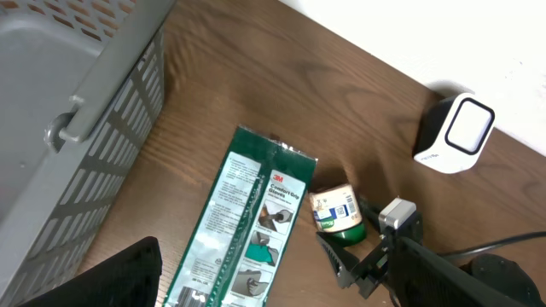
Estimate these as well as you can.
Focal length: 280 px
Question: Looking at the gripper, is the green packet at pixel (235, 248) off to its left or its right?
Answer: left

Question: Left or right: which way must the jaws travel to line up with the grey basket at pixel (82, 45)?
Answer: left

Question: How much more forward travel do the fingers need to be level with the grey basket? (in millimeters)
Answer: 328 millimeters

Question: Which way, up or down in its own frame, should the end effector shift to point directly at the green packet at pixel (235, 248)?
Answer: down

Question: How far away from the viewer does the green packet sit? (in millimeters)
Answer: 395 millimeters

